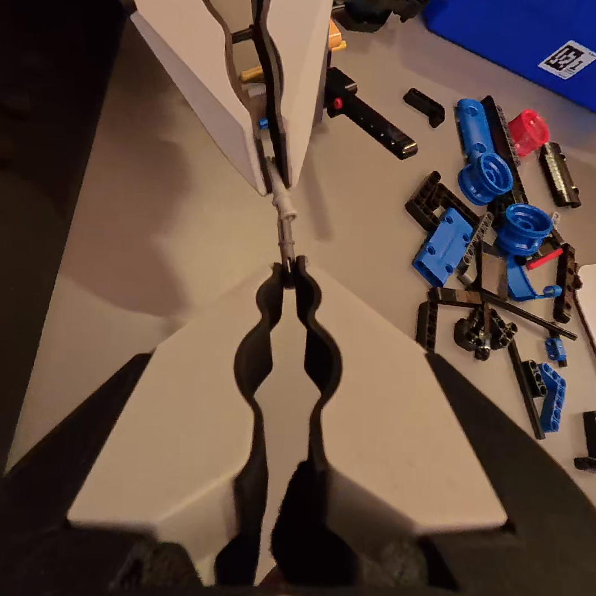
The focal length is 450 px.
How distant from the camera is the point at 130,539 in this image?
0.060 meters

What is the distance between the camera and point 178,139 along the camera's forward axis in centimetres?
22.2

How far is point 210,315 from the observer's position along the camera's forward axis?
105 millimetres

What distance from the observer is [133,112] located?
21.5 cm

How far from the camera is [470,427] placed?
7.8 centimetres

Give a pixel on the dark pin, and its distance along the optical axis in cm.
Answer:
(287, 238), 15.3 cm

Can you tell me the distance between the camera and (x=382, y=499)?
0.066m

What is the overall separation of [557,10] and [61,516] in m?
0.444

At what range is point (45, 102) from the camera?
0.577 feet

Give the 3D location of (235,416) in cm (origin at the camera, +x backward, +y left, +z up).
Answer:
(-7.9, 1.1, -2.1)

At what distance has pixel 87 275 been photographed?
0.588 ft

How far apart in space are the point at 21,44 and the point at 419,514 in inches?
8.36

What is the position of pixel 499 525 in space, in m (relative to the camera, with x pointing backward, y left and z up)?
(-0.063, -0.028, -0.032)
